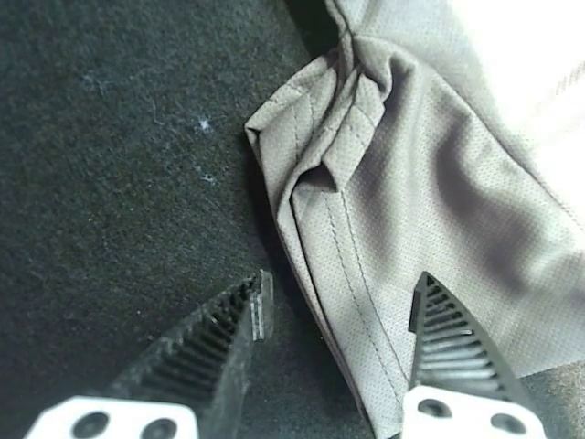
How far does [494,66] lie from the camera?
13.4 centimetres

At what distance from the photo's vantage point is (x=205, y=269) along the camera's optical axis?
14.7cm

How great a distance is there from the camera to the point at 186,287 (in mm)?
147

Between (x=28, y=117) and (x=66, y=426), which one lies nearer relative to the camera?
(x=66, y=426)

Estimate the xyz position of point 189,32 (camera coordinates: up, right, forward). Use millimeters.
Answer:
(56, -31, 130)

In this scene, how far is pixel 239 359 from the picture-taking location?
3.95 inches

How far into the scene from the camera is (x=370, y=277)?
0.140m

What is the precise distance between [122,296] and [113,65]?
0.077 m

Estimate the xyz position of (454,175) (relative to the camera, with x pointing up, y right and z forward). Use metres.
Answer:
(0.012, 0.053, 0.134)

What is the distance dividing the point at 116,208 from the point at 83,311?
1.51 inches

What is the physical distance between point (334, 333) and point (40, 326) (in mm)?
101

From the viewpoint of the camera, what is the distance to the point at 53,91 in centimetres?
12.9

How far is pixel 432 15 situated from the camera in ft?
0.418

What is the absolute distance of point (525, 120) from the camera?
0.451 feet

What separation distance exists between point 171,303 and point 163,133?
0.194ft

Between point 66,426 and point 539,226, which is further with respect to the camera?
point 539,226

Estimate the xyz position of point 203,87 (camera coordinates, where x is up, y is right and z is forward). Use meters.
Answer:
(0.041, -0.027, 0.134)

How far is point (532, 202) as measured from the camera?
0.133m

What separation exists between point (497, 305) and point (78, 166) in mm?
149

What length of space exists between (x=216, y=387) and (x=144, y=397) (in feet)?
0.045
